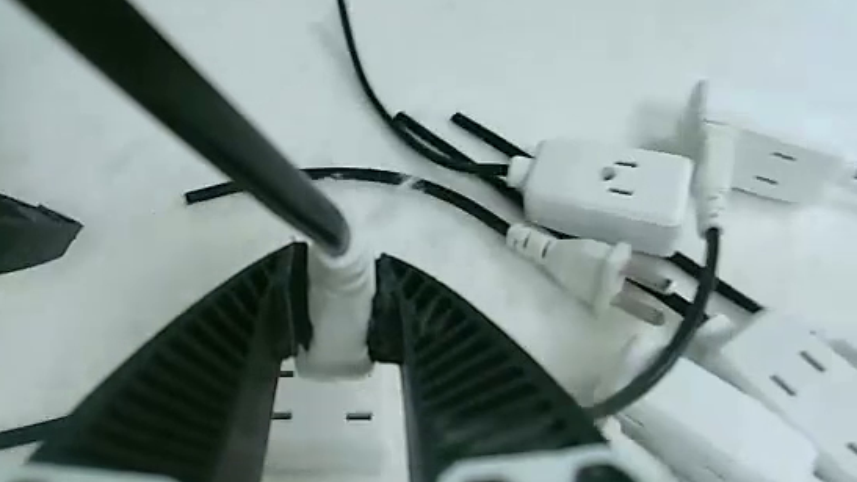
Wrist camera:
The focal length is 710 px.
What's the end-to-end length of the free outlet socket (inches)? Digits only.
Answer:
2.2
Measure the width of the free outlet socket from the image. I need it in inches. Digits only.
Answer:
1.3
How far is the free outlet socket from where the picture was taken (inches)? Digits only.
Answer:
9.1
